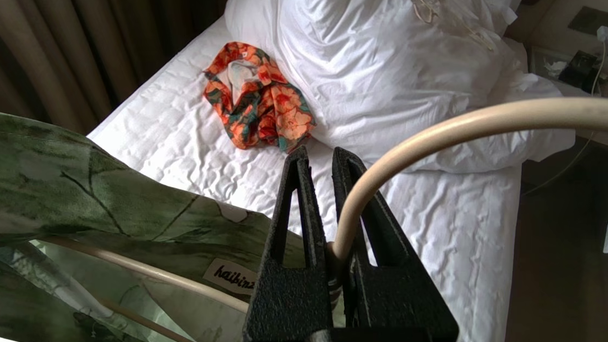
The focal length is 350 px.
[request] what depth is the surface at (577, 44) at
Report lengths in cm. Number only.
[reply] 150.8
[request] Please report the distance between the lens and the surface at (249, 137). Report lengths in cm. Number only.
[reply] 98.8
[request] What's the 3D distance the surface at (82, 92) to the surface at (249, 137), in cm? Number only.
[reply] 111.7
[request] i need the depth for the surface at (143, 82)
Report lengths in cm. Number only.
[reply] 184.4
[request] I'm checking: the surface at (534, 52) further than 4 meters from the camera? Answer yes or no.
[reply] No.
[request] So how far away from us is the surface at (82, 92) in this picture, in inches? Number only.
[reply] 63.3
